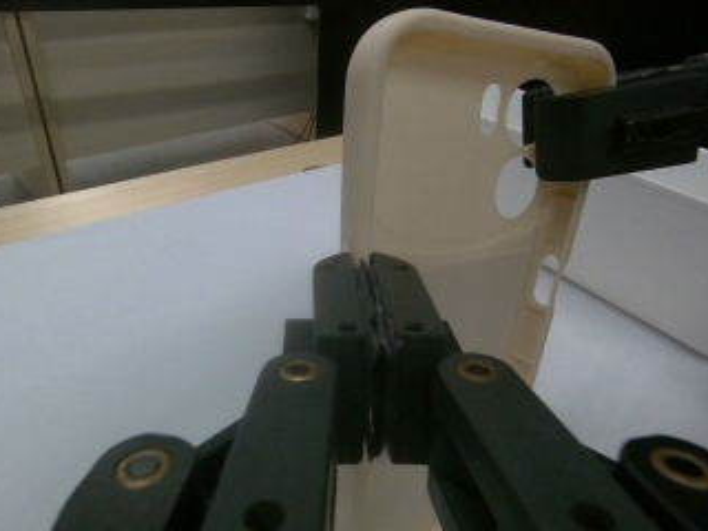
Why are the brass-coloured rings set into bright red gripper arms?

The gripper arms are black, not red.

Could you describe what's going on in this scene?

A black gripper with closed jaws points toward a pale, cream-coloured phone case standing upright over a white surface. Another black gripper-like part reaches in from the right and touches the case near its round cutouts. A light wooden edge and a dim background are visible behind.

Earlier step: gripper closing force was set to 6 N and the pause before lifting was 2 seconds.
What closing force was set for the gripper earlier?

6 N

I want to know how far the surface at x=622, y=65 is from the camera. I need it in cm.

101.3

